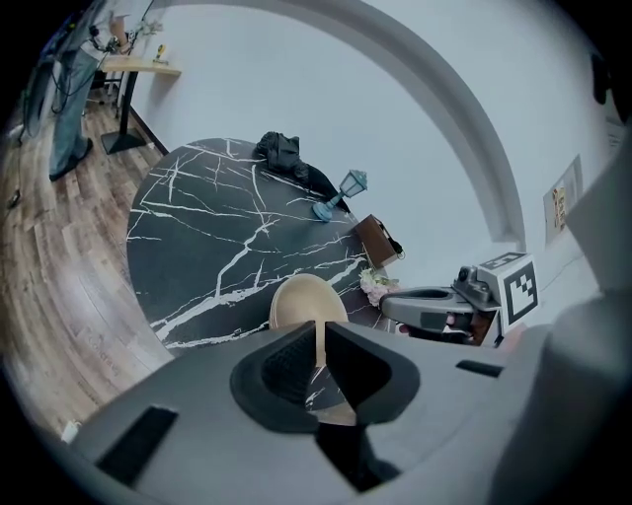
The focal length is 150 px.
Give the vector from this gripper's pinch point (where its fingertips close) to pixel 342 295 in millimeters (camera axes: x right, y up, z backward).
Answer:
(46, -49, -216)

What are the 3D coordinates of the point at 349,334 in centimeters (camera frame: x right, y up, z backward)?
(1.8, -5.0, -7.9)

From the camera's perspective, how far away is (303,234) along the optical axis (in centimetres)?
35.5

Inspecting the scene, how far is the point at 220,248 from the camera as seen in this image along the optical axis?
195mm

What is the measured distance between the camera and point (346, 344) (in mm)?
76

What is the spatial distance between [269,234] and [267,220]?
0.04 metres

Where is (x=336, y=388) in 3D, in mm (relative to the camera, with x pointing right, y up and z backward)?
(29, -220, -186)

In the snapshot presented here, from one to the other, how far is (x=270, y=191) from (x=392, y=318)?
37.1 centimetres

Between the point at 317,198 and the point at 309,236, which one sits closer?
the point at 309,236

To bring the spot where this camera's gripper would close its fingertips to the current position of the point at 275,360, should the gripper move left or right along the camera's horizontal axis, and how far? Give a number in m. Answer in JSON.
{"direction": "left", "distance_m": 0.028}

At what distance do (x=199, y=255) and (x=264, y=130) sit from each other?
809mm

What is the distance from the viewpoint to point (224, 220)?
0.729ft

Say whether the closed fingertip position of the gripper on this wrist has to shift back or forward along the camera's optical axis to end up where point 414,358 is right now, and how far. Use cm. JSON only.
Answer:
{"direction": "back", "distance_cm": 6.3}

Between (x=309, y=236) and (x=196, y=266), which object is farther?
(x=309, y=236)

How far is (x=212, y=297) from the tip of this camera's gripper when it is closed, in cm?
14.3

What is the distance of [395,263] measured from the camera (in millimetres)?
783

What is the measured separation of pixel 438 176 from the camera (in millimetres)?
570

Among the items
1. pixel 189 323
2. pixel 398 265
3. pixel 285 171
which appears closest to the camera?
pixel 189 323

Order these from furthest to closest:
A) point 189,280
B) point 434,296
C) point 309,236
point 309,236, point 434,296, point 189,280

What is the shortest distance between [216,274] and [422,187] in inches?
34.22

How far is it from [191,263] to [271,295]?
118mm

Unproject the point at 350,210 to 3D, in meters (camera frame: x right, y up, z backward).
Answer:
(0.162, 0.204, -0.734)

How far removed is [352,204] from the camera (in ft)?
2.52

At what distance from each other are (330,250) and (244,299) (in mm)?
264

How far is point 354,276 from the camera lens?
1.342 feet

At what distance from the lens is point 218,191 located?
24.2 cm

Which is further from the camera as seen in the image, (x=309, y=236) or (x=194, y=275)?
(x=309, y=236)
